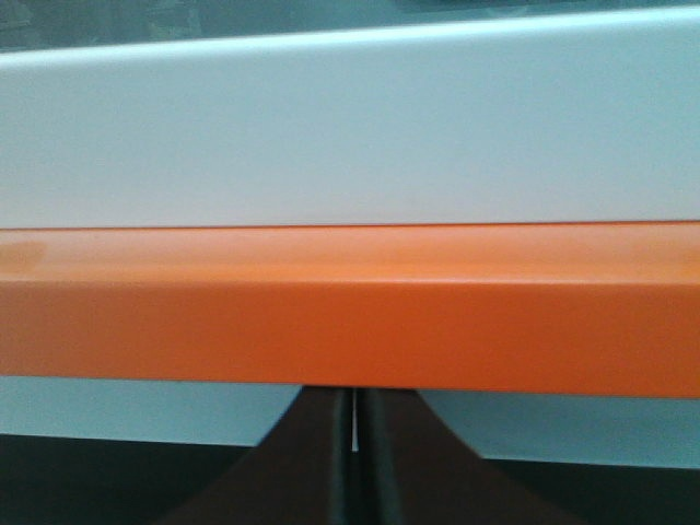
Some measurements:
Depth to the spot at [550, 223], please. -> 0.105 meters
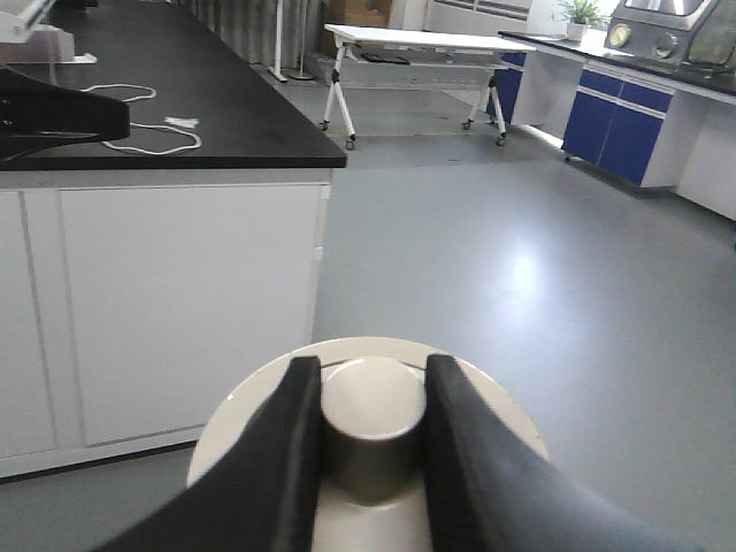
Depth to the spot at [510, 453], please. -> 0.080 meters
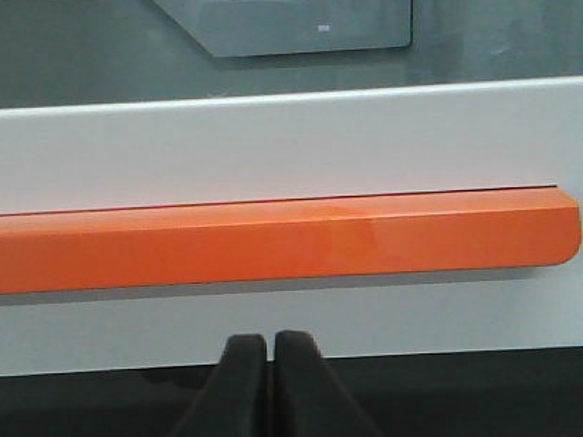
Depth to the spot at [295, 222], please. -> 0.234 meters
